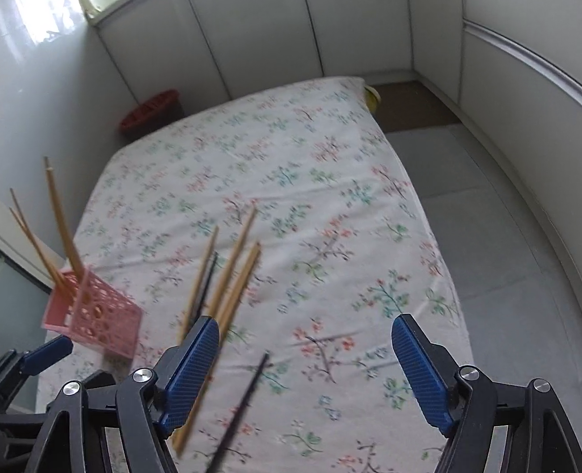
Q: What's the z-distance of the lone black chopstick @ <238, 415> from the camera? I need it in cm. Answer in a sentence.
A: The distance from the camera to the lone black chopstick @ <238, 415> is 20.2cm.
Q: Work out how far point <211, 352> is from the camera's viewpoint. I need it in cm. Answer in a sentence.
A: Point <211, 352> is at a depth of 10.3cm.
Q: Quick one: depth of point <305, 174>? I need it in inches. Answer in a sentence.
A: From where the picture was taken, point <305, 174> is about 14.0in away.
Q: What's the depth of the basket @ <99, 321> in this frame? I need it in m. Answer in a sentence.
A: Looking through the camera, the basket @ <99, 321> is about 0.227m away.
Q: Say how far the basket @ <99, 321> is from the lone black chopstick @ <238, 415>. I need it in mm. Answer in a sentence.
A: The direct distance between the basket @ <99, 321> and the lone black chopstick @ <238, 415> works out to 171mm.
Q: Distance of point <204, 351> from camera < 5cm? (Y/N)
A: N.
